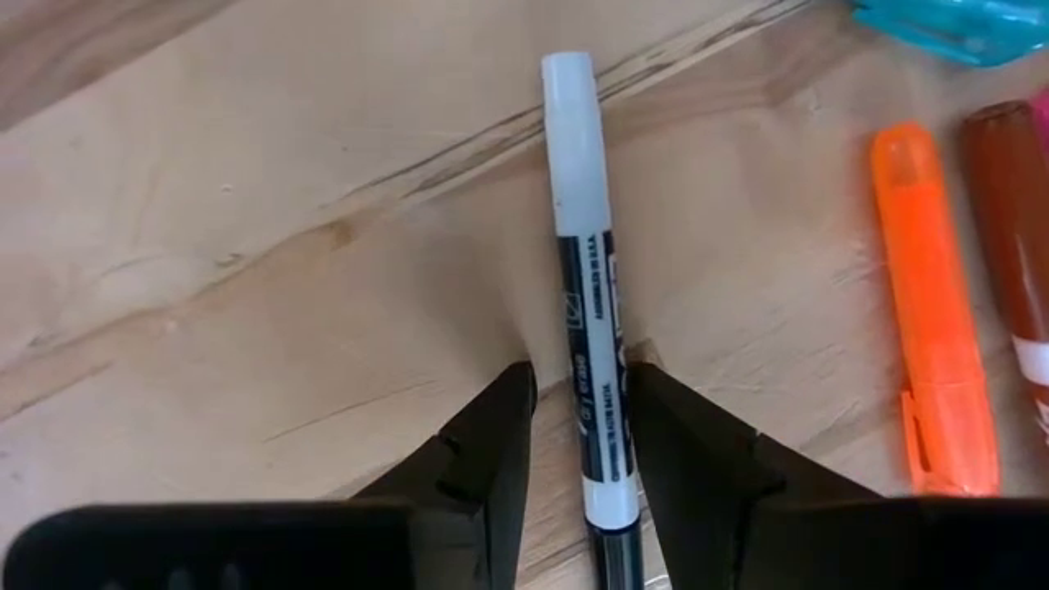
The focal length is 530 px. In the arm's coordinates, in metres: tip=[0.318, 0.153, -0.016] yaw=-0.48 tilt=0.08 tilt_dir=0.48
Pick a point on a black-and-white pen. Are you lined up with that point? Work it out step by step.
Black-and-white pen: pixel (581, 295)
Going straight down, the gripper lands at: (579, 387)
Offset right in the image: about -0.003 m
Offset up in the image: about 0.025 m
Image right, in the arm's axes = (cos(yaw), sin(yaw)) = (cos(-0.48), sin(-0.48)) = (0.887, -0.462)
Image up, in the arm's axes = (-sin(yaw), cos(yaw)) = (0.462, 0.887)
Move = offset right * image right + offset up * image up = -0.003 * (0.887, -0.462) + 0.025 * (0.462, 0.887) = (0.009, 0.024) m
Target = tip + move = (0.318, 0.153) + (0.009, 0.024) = (0.327, 0.177) m
Length of the move = sqrt(0.009^2 + 0.024^2) = 0.026 m
Lined up (within 0.02 m)? 0.026 >= 0.02, so no
